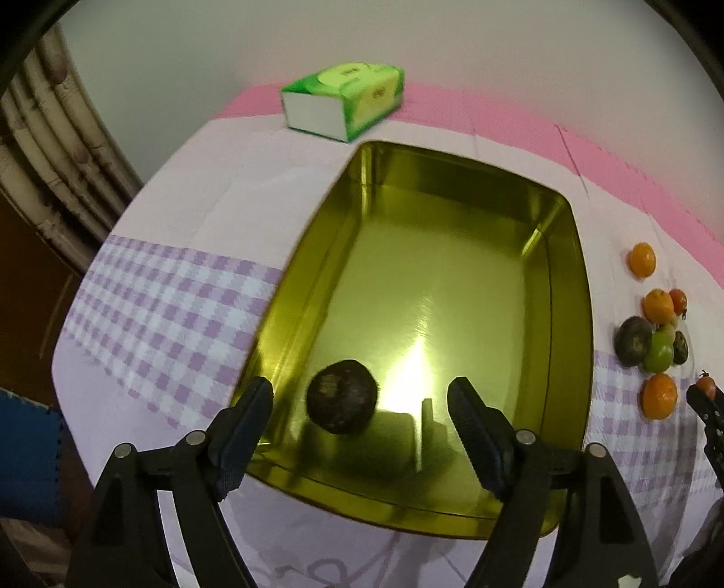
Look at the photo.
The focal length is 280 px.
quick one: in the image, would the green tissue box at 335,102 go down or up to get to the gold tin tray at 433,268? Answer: down
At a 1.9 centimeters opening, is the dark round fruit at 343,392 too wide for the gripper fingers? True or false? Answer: true
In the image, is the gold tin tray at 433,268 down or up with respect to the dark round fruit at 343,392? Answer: up
